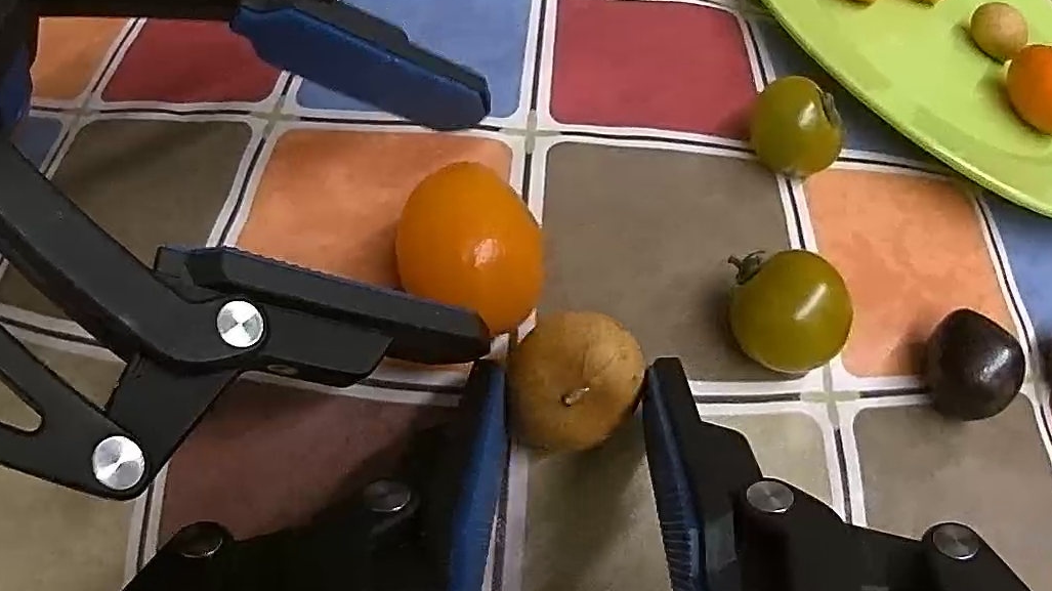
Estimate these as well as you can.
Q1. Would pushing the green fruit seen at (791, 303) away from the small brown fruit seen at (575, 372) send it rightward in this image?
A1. yes

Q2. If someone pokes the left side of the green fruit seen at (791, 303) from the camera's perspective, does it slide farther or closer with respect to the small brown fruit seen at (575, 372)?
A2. farther

